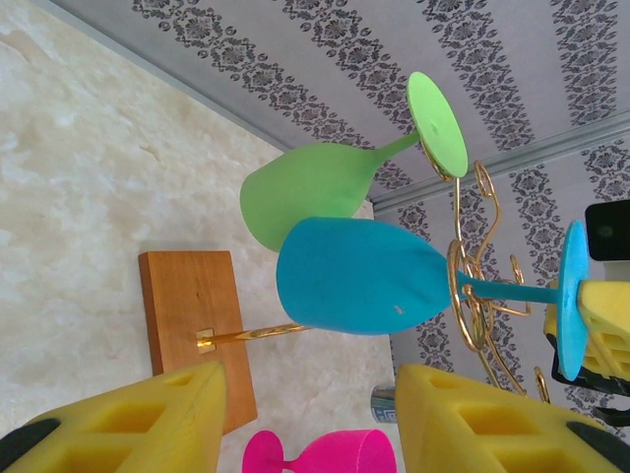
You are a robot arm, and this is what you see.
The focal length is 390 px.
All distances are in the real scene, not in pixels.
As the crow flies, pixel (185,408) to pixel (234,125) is 0.589 m.
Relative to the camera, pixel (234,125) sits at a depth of 0.610 m.
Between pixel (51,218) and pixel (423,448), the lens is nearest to pixel (423,448).
